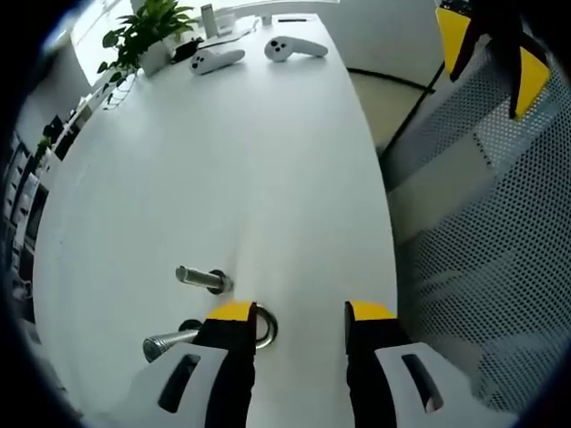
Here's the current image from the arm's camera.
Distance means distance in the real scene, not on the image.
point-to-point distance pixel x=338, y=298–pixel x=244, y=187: 5.2 inches
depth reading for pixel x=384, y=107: 52.3 inches
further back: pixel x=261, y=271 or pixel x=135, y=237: pixel x=135, y=237
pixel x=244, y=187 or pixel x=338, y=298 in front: pixel x=338, y=298
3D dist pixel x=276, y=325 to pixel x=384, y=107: 70.6 inches
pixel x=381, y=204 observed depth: 6.5 inches
